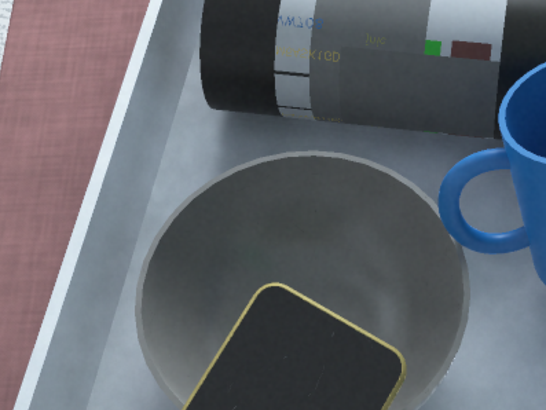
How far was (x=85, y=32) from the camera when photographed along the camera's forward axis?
2.507 ft

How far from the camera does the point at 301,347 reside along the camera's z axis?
0.554 metres

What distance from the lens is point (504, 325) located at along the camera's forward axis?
629 millimetres

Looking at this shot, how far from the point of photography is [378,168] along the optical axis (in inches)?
24.37

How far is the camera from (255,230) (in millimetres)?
650

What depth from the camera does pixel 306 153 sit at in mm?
629

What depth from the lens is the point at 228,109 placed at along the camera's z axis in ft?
2.249

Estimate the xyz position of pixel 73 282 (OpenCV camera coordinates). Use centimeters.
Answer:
(-9.2, 3.6, 59.2)

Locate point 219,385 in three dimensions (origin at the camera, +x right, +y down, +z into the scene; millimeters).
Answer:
(-23, 78, 553)

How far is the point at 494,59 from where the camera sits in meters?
0.620

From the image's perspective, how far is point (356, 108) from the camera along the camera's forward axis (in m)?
0.653

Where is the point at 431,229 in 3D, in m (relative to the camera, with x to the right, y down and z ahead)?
(0.077, 0.012, 0.613)
